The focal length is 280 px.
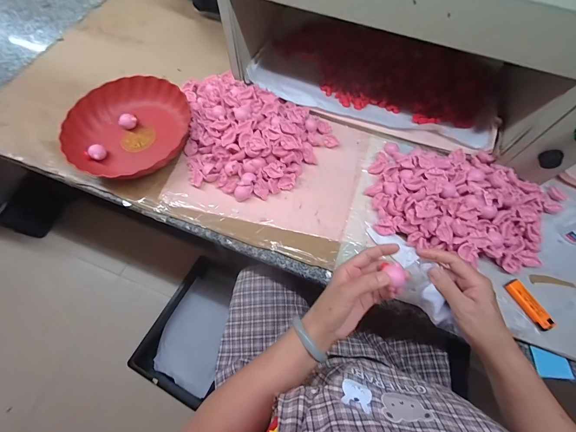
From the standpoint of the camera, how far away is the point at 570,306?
45.8 cm

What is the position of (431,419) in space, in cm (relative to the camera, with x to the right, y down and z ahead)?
(14.7, 20.8, 28.3)

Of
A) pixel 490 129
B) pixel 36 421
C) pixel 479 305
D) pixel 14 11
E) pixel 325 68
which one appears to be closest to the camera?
pixel 479 305

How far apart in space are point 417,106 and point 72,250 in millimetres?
1485

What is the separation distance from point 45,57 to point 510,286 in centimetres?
113.9

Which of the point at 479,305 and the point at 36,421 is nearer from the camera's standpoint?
the point at 479,305

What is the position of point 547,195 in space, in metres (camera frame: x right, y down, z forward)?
(0.506, -0.040, 0.540)

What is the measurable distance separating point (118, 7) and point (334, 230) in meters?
0.91

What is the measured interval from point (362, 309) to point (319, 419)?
161 mm

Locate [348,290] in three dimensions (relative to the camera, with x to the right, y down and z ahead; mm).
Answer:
(73, 91, 335)

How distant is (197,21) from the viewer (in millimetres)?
765

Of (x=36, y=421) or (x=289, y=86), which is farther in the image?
(x=36, y=421)

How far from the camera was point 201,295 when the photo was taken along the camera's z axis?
1.18 m

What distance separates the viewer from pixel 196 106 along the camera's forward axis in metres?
0.61

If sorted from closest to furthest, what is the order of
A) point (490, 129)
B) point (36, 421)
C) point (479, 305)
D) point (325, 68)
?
point (479, 305), point (490, 129), point (325, 68), point (36, 421)

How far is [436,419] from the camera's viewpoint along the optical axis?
0.28m

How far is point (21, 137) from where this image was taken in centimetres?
59.5

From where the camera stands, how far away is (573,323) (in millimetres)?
443

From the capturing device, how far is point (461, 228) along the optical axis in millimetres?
469

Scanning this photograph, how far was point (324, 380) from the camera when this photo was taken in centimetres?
38.8

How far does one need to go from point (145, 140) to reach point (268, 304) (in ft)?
1.40

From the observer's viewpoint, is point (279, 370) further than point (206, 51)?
No

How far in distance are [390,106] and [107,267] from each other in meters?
1.29
